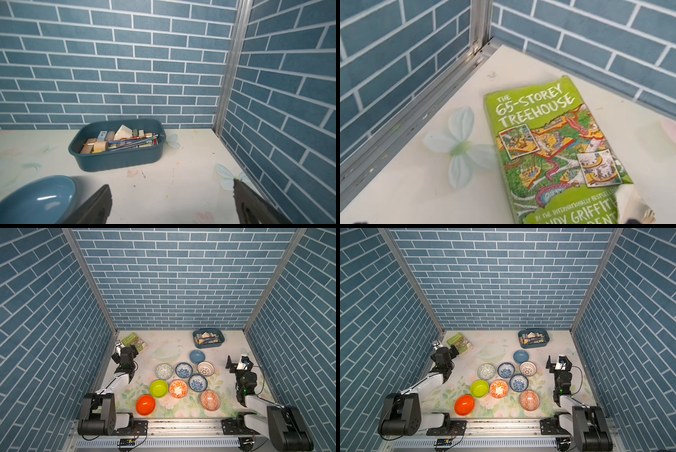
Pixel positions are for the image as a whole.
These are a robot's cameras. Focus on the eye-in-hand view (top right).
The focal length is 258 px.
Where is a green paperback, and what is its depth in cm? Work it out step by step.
Pixel: (556, 163)
Edge pixels: (504, 180), (615, 152)
Apparent size = √((615 - 504)² + (180 - 152)²) = 114 px
Physical size ≈ 12.9 cm
Distance from the camera = focal length · physical size / apparent size = 258 · 12.9 / 114 = 29.2 cm
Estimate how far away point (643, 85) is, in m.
0.426
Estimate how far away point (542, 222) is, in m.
0.246
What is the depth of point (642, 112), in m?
0.399
